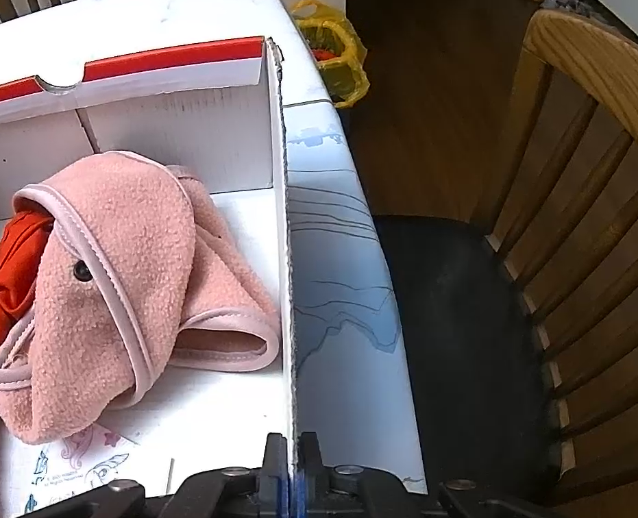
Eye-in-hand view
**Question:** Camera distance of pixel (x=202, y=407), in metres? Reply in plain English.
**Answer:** Pixel (x=202, y=407) appears at a camera distance of 0.226 metres.

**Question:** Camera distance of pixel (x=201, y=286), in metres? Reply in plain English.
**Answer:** Pixel (x=201, y=286) appears at a camera distance of 0.222 metres.

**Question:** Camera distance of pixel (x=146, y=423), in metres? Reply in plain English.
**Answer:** Pixel (x=146, y=423) appears at a camera distance of 0.220 metres.

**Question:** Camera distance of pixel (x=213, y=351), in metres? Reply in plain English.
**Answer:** Pixel (x=213, y=351) appears at a camera distance of 0.235 metres.

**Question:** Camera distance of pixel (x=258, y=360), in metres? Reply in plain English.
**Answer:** Pixel (x=258, y=360) appears at a camera distance of 0.228 metres.

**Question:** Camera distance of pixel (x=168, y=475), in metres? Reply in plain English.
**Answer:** Pixel (x=168, y=475) appears at a camera distance of 0.206 metres.

